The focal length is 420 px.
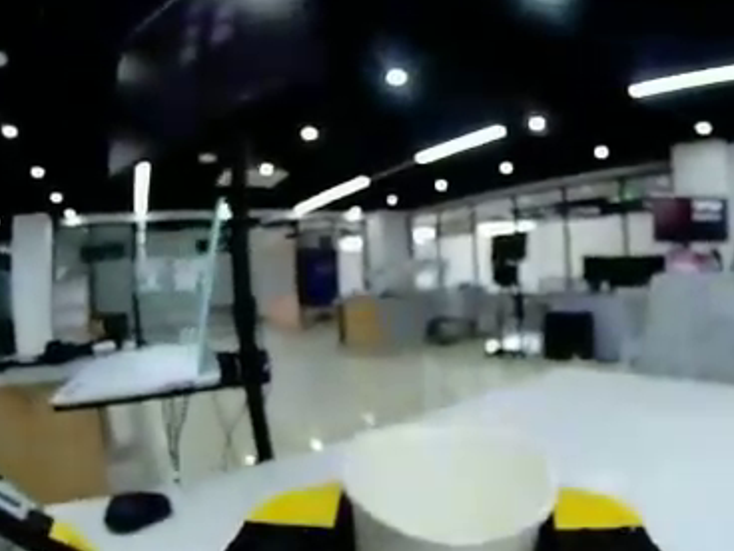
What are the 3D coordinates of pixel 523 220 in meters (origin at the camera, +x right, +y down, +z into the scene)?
(2.212, -0.808, 5.728)

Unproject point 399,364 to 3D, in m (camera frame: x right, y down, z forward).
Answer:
(0.387, 1.069, 5.026)

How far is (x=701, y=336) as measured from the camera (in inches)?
30.25

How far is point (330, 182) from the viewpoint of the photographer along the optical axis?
242.18 inches

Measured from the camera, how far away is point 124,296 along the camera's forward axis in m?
6.057

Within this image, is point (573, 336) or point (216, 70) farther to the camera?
point (573, 336)

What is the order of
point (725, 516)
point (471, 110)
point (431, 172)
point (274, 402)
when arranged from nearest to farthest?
point (725, 516) → point (274, 402) → point (471, 110) → point (431, 172)

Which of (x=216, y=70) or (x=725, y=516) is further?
(x=216, y=70)

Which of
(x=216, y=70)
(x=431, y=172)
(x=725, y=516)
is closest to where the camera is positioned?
(x=725, y=516)

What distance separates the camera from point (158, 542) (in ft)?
1.211

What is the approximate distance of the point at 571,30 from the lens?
99.30 inches

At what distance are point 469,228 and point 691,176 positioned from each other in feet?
10.339

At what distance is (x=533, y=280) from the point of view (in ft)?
18.911

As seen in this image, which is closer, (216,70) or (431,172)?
(216,70)

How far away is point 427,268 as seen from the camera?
19.750 ft

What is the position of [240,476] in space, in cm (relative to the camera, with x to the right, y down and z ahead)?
(-19.8, 28.9, 55.9)

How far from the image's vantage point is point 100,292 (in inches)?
231.77

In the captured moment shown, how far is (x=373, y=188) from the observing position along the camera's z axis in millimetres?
6183

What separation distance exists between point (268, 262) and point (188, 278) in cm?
137.3

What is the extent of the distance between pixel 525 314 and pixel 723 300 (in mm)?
4919

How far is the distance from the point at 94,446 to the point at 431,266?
5.076 metres

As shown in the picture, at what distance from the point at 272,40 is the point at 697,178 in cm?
522.8

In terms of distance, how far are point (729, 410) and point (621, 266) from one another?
4.470 m
